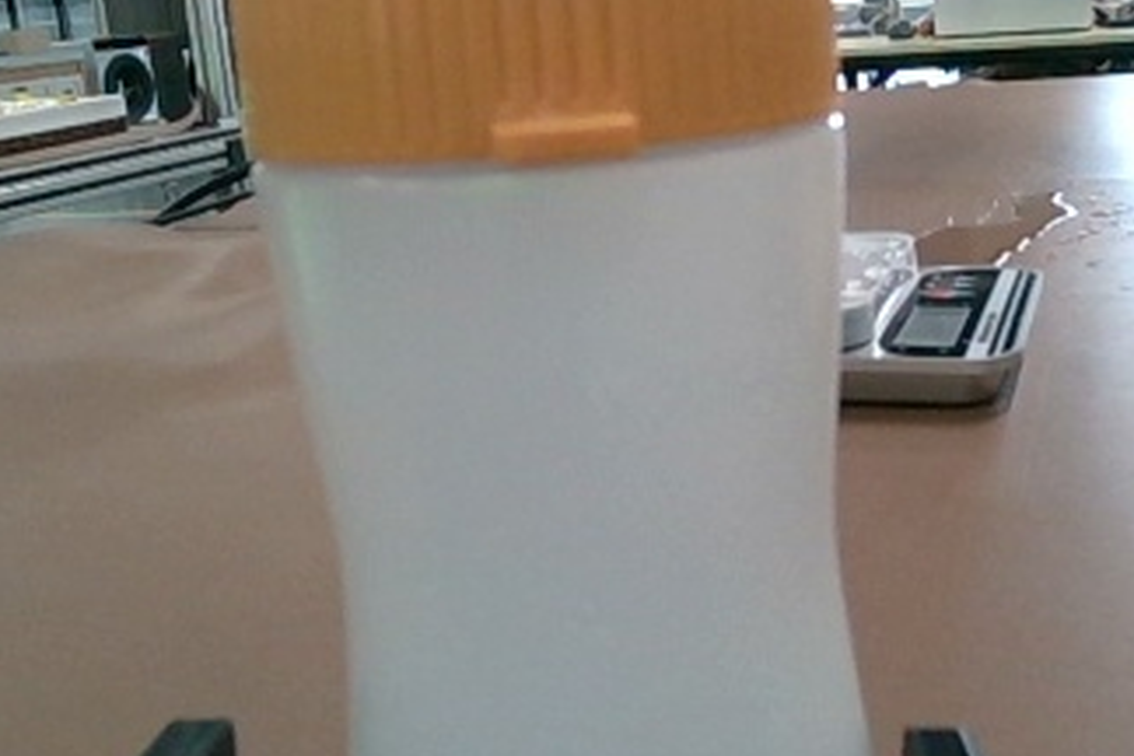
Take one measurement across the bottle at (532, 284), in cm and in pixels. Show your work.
True span: about 3.8 cm
Edge pixels: (290, 310), (836, 252)
Span in pixels = sqrt((836 - 290)^2 + (310 - 252)^2) = 549 px
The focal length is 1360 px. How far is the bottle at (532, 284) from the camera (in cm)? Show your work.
Depth = focal length * true span / span in pixels = 1360 * 3.8 / 549 = 9.4 cm
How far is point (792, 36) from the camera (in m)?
0.09
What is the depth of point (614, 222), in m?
0.08
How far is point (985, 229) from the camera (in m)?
0.78
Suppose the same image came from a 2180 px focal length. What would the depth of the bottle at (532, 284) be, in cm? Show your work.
Depth = focal length * true span / span in pixels = 2180 * 3.8 / 549 = 15.1 cm
